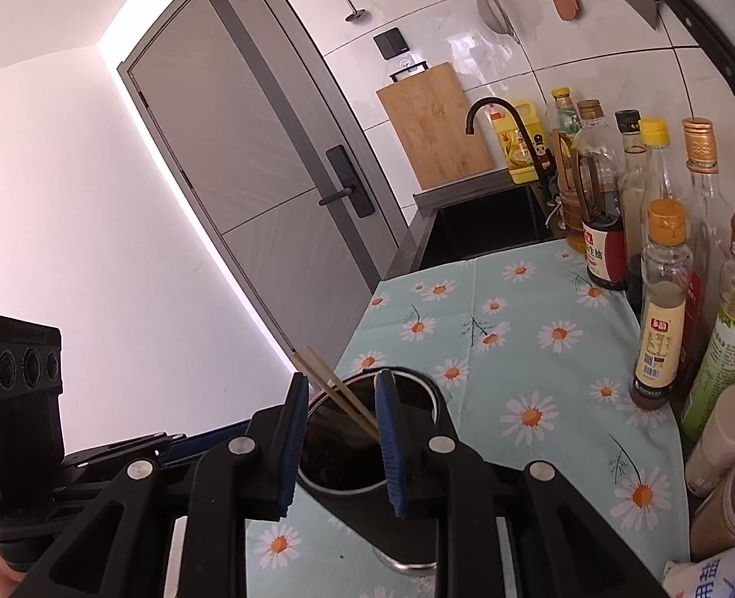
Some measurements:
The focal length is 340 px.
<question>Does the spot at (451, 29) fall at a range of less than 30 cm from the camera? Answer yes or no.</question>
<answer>No</answer>
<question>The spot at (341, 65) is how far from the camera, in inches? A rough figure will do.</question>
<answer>36 in</answer>
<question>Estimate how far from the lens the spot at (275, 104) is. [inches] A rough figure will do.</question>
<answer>42 in</answer>
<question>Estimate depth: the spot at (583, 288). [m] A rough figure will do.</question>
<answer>0.43 m</answer>
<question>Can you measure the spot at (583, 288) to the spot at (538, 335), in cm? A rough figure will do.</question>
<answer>12 cm</answer>
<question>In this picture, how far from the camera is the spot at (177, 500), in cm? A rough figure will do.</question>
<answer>6 cm</answer>
